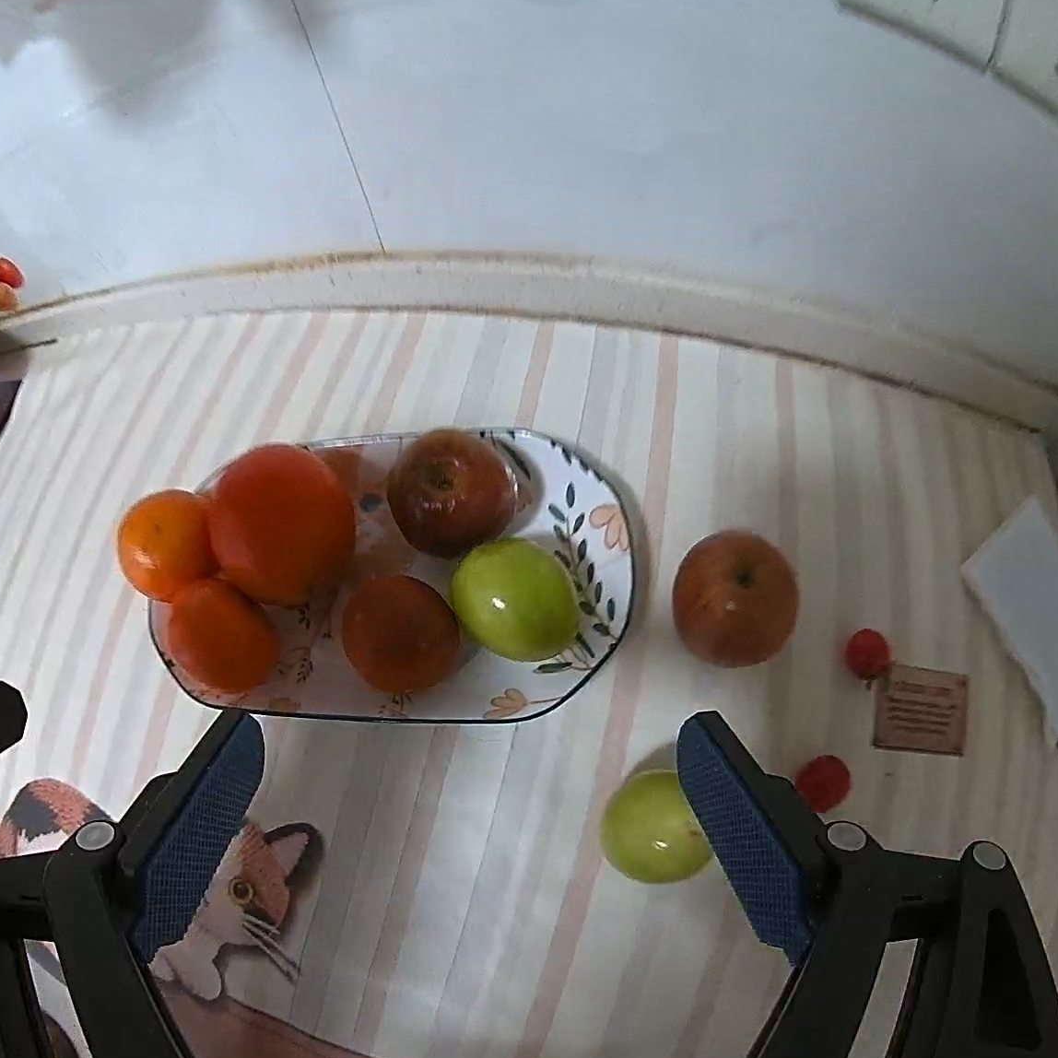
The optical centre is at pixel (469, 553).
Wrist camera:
Q1. Please provide the camera-relative position of the small card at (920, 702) as an (x, y, z) triple in cm, using the convention x right, y down, z forward.
A1. [25.8, 8.0, 24.4]

